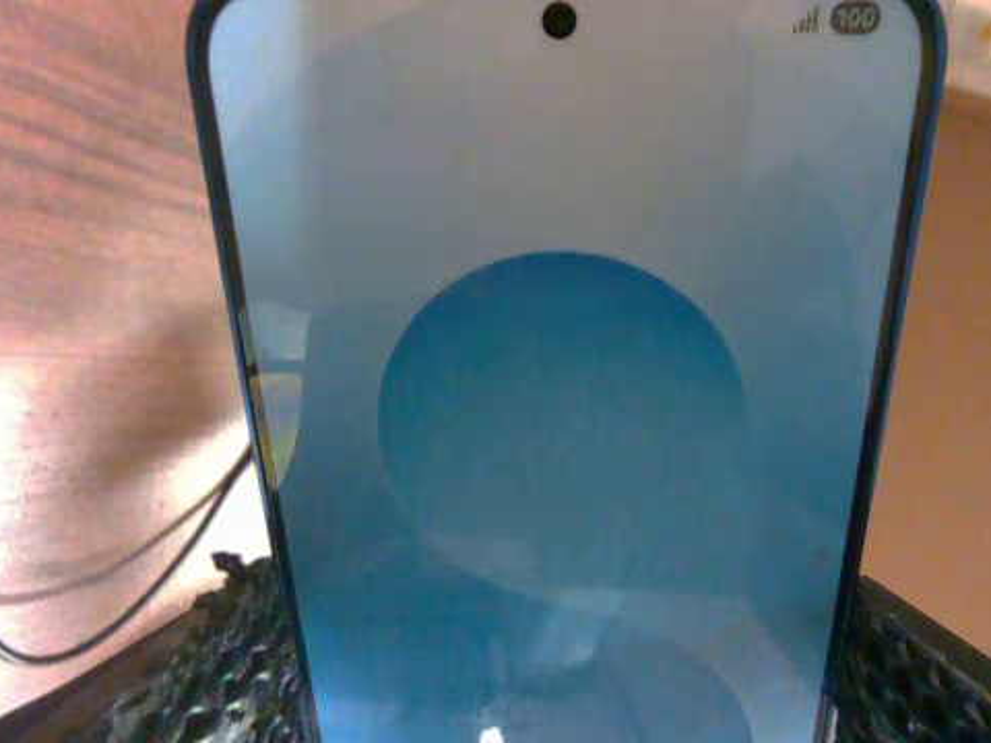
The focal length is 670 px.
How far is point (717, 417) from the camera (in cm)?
7.7
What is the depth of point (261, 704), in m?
0.083
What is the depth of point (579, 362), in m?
0.075
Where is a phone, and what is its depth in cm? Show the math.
Location: (564, 199)
Edges: (242, 371), (890, 371)
Size in the image = 890 - 242 = 648 px
Physical size ≈ 7.3 cm
Distance = focal length * physical size / size in the image = 670 * 7.3 / 648 = 7.5 cm
